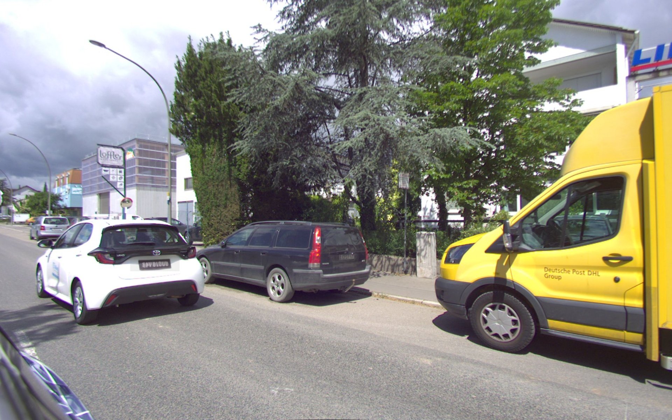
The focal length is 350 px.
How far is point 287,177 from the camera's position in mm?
12037

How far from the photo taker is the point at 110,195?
5569 centimetres

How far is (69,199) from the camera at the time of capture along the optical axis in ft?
239

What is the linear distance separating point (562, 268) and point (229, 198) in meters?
12.0

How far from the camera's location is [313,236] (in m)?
6.09

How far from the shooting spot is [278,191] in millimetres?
14785

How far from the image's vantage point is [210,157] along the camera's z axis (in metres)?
14.2

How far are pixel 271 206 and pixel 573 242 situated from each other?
40.3 ft

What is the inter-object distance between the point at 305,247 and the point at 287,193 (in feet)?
30.3

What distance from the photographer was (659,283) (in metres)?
3.11

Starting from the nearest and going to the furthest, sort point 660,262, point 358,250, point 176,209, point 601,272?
point 660,262, point 601,272, point 358,250, point 176,209

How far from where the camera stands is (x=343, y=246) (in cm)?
637

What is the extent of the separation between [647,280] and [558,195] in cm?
108

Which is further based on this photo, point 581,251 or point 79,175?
point 79,175

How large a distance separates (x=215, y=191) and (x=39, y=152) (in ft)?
119

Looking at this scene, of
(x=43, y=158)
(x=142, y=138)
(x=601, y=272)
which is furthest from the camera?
(x=142, y=138)

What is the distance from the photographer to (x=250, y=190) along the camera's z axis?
13.8 meters

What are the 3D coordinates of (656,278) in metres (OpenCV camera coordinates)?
(2.95, 0.61, 3.17)

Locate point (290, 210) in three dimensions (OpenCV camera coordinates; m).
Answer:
(-1.78, 0.06, 15.54)

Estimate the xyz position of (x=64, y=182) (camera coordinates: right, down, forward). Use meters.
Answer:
(-58.37, -5.68, 76.44)

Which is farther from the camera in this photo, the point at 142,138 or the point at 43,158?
the point at 142,138

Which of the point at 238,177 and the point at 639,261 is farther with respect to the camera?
the point at 238,177

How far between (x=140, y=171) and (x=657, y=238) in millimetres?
55282
